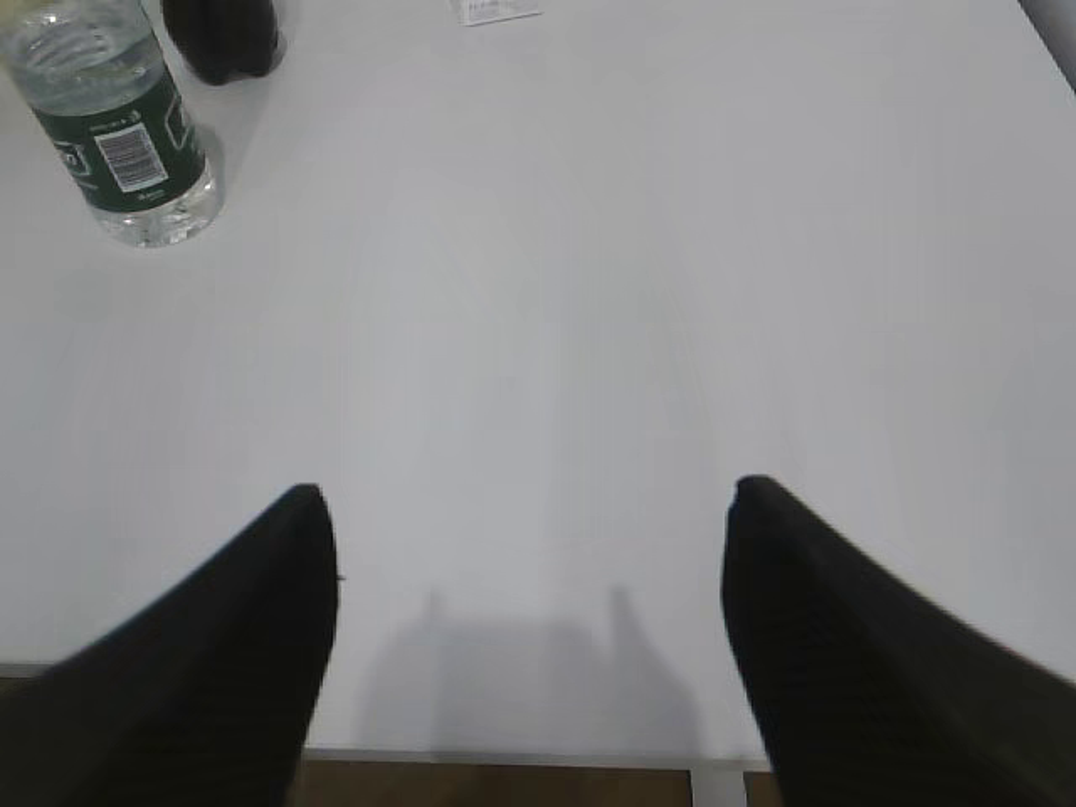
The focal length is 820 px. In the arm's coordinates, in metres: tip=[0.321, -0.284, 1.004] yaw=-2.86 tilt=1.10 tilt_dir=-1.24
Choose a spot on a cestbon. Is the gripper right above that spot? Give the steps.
Cestbon: pixel (120, 123)
Spot straight below the gripper: (575, 796)
Gap right in the image ≈ -0.167 m
Gap up in the image ≈ 0.230 m
Image right, in the arm's axes = (cos(yaw), sin(yaw)) = (cos(-2.86), sin(-2.86)) = (-0.961, -0.278)
Image up, in the arm's axes = (-sin(yaw), cos(yaw)) = (0.278, -0.961)
Move = gap right · image right + gap up · image up = -0.167 · (-0.961, -0.278) + 0.230 · (0.278, -0.961) = (0.224, -0.175) m
Goal = tip + move = (0.321, -0.284) + (0.224, -0.175) = (0.545, -0.459) m
Length of the move = √(0.224² + (-0.175)²) = 0.284 m
Lined up (within 0.02 m)? 0.284 ≥ 0.02, so no
